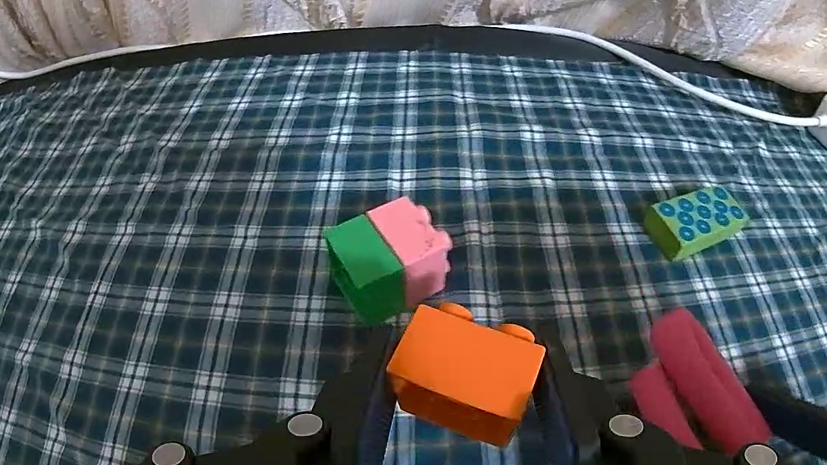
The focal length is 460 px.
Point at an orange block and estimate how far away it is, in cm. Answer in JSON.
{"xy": [467, 376], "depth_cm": 9.7}
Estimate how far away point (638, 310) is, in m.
0.200
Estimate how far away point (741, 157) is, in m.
0.288
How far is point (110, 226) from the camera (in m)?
0.202
